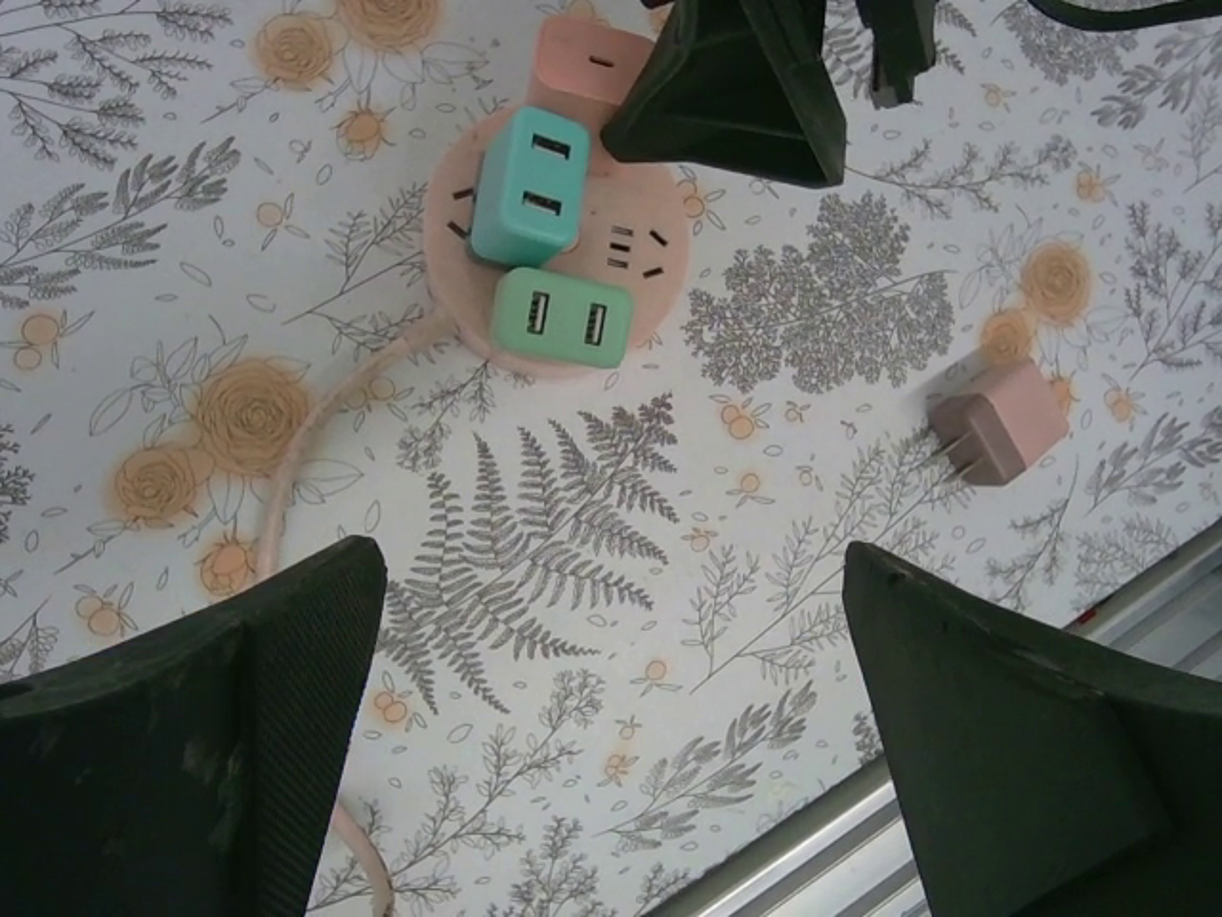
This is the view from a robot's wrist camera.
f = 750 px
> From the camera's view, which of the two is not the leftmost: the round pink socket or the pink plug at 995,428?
the pink plug
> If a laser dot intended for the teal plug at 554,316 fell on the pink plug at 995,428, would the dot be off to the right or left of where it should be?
right
